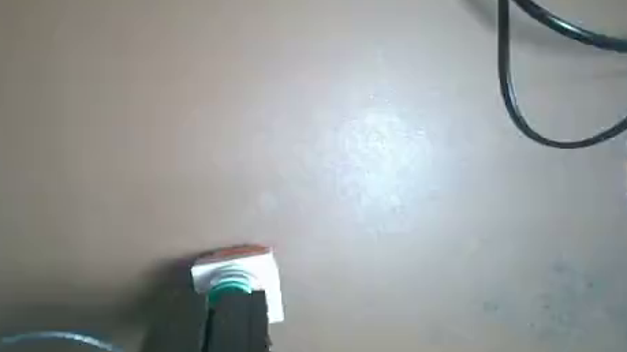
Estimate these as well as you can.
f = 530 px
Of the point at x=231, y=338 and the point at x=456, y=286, the point at x=231, y=338 is higher.
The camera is 28cm above the table.
